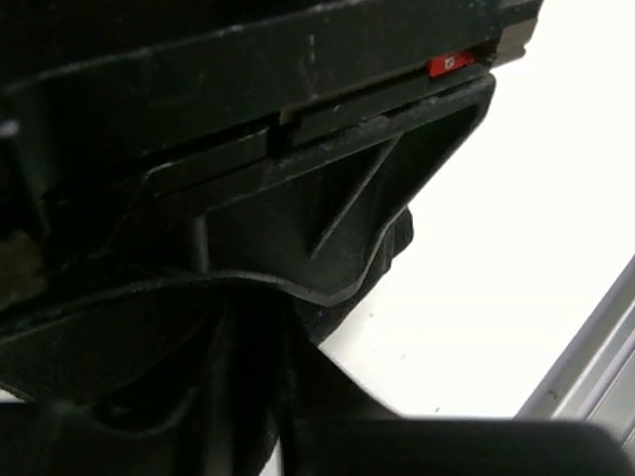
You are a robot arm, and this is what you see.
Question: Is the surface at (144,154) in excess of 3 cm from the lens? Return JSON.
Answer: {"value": true}

